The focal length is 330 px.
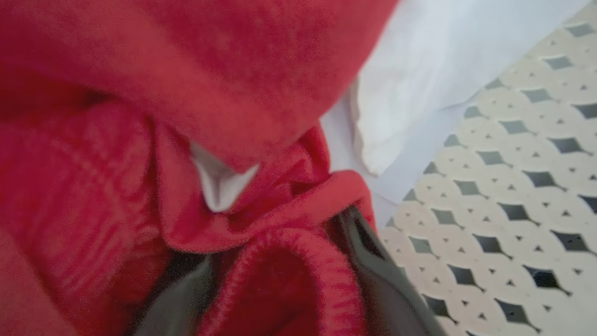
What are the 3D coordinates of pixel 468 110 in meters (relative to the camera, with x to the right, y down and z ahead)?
(0.060, -0.020, 0.121)

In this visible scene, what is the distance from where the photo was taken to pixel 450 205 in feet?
0.377

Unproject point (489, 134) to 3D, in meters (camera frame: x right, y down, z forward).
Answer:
(0.064, -0.011, 0.114)

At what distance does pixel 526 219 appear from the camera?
0.101 metres

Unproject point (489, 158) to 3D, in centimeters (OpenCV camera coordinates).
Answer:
(6.3, -0.3, 11.2)

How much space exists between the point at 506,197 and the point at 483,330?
4.1 centimetres

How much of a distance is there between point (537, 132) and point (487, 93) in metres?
0.021

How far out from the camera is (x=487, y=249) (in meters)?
0.104

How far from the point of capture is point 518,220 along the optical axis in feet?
0.333

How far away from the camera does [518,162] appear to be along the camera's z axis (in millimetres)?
106

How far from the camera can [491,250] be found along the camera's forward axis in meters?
0.103

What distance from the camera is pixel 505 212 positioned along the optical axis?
10.4cm

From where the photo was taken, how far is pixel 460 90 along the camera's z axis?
122 millimetres

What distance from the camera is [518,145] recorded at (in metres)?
0.108

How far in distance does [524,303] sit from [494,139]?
0.051m

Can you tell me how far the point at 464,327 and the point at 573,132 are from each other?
2.61 inches

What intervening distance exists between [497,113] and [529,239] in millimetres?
42
